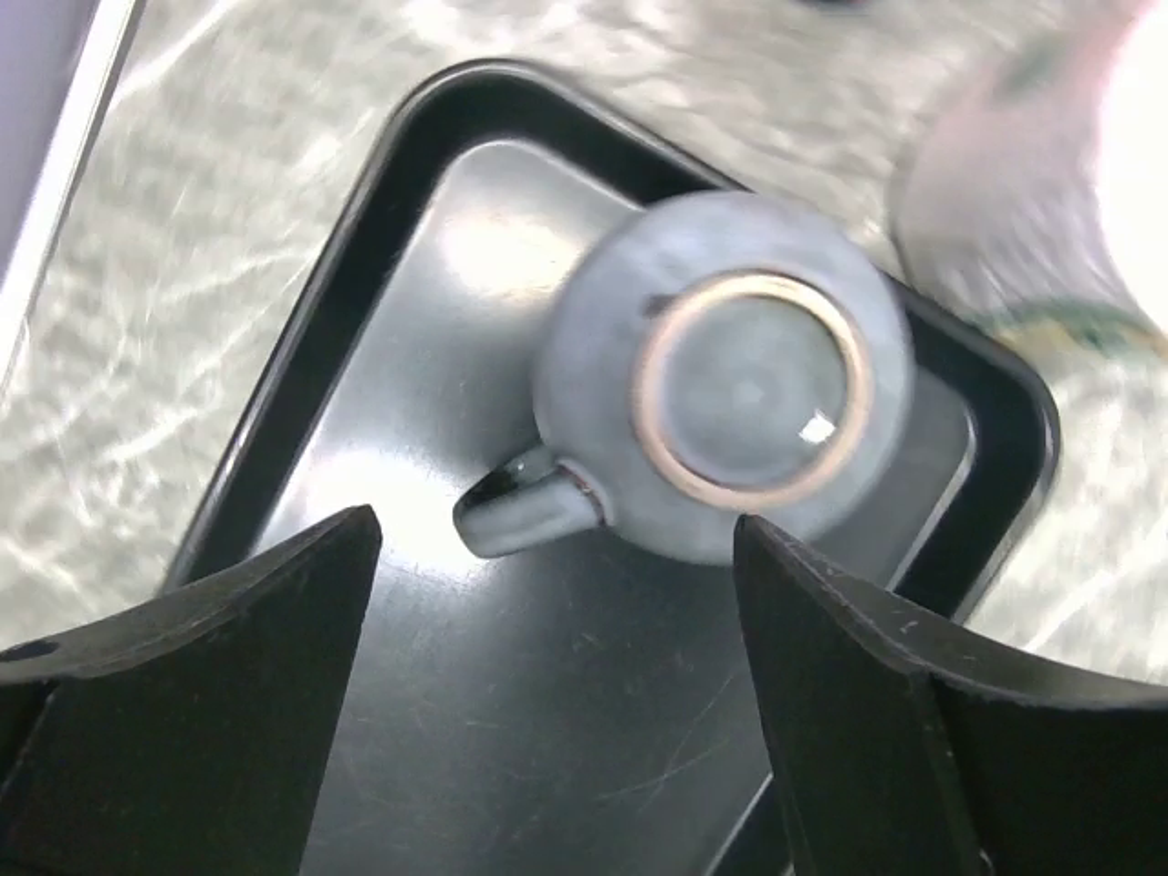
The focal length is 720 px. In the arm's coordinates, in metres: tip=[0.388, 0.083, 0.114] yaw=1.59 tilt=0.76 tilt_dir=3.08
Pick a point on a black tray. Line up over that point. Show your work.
Black tray: at (457, 238)
Where the gripper would land: (550, 504)
Offset right in the picture ≈ -0.029 m
Offset up in the picture ≈ 0.074 m
Picture right, in the arm's axes = (cos(yaw), sin(yaw)) = (cos(1.59), sin(1.59)) = (-0.019, 1.000)
Picture up, in the arm's axes = (-sin(yaw), cos(yaw)) = (-1.000, -0.019)
Move = offset right × picture right + offset up × picture up = -0.029 × (-0.019, 1.000) + 0.074 × (-1.000, -0.019) = (-0.073, -0.030) m
Target = tip + move = (0.388, 0.083) + (-0.073, -0.030) = (0.315, 0.053) m
Distance to move = √((-0.073)² + (-0.030)²) = 0.079 m
Already lined up (within 0.02 m)? 0.079 ≥ 0.02, so no
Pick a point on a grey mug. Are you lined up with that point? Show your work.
Grey mug: at (730, 393)
Where the gripper would land: (550, 504)
Offset right in the picture ≈ 0.040 m
Offset up in the picture ≈ 0.028 m
Picture right, in the arm's axes = (cos(yaw), sin(yaw)) = (cos(1.59), sin(1.59)) = (-0.019, 1.000)
Picture up, in the arm's axes = (-sin(yaw), cos(yaw)) = (-1.000, -0.019)
Move = offset right × picture right + offset up × picture up = 0.040 × (-0.019, 1.000) + 0.028 × (-1.000, -0.019) = (-0.029, 0.039) m
Target = tip + move = (0.388, 0.083) + (-0.029, 0.039) = (0.359, 0.122) m
Distance to move = √((-0.029)² + 0.039²) = 0.049 m
Lined up (within 0.02 m)? 0.049 ≥ 0.02, so no
